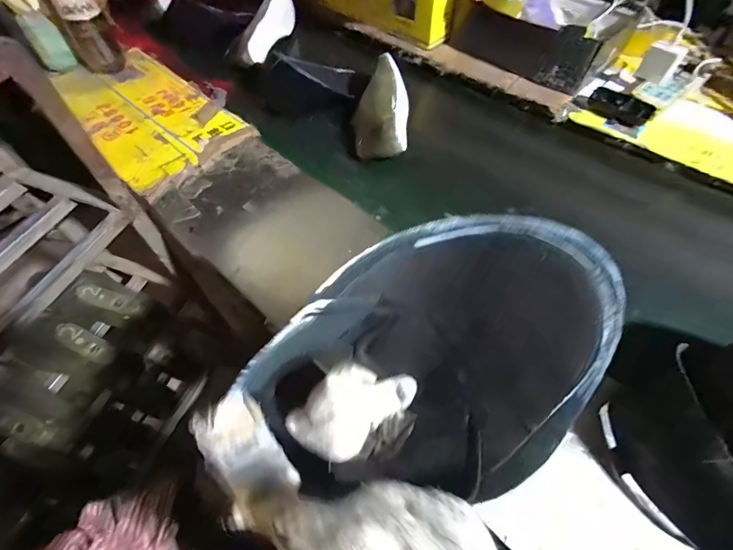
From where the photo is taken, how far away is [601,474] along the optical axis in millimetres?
354

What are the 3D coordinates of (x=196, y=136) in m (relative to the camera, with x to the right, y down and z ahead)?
(-0.303, -0.247, 0.625)

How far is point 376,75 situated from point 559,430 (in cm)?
65.1

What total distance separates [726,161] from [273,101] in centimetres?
82.2

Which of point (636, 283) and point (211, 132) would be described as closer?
point (636, 283)

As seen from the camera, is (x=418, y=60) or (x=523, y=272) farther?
(x=418, y=60)

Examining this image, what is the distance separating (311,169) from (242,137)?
0.163m

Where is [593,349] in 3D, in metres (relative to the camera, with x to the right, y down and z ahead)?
(0.150, 0.049, 0.232)

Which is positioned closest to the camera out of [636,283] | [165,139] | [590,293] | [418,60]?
[590,293]

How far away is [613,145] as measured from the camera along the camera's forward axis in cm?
64.1

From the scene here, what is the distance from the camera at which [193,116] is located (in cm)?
66.9

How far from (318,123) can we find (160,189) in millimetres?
338

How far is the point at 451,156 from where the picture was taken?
31.20 inches

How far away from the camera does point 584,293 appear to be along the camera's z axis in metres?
0.227

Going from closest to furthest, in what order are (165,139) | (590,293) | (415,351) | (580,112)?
(590,293), (415,351), (165,139), (580,112)

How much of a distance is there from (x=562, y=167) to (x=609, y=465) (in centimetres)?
53.2

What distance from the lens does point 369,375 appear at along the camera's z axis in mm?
307

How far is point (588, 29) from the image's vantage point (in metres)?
0.699

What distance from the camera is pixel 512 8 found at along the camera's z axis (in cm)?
70.0

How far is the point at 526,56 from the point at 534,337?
2.285 ft

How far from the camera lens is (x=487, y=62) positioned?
0.743 m

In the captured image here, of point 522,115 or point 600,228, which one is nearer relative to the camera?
point 600,228

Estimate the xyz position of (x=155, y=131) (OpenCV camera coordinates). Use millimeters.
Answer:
(-379, -257, 627)
